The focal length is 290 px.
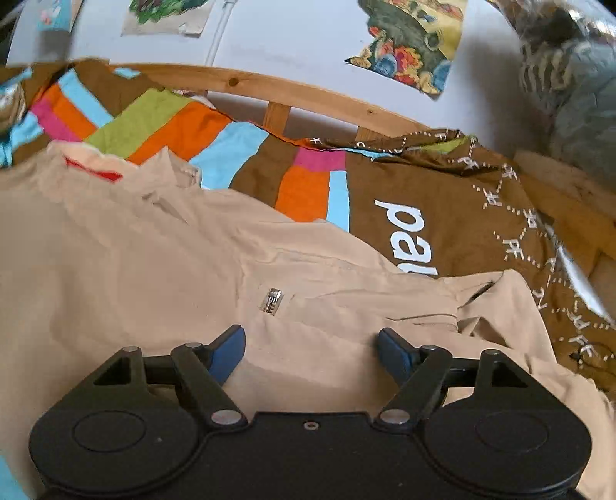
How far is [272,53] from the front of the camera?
0.513 m

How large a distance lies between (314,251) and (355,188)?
0.220m

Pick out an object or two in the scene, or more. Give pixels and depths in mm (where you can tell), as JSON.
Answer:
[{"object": "beige garment", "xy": [127, 262]}, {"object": "brown pillow", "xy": [454, 215], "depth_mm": 372}]

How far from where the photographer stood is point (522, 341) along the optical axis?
176 mm

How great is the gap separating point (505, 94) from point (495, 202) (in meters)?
0.422

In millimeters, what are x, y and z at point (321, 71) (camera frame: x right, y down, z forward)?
(21, -430, 535)

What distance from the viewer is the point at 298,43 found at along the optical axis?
0.502m

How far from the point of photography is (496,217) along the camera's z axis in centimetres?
36.1

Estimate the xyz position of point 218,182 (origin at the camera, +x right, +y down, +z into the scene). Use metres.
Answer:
(-0.120, -0.108, 0.349)

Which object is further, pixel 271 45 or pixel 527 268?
pixel 271 45

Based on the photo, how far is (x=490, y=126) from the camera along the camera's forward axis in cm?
56.2

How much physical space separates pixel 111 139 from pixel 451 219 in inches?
20.33

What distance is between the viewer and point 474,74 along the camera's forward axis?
50.5cm

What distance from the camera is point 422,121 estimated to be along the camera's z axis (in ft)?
1.899

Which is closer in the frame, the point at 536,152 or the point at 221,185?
the point at 221,185

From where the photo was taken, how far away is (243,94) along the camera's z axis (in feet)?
1.645

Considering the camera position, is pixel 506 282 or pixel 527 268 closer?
pixel 506 282
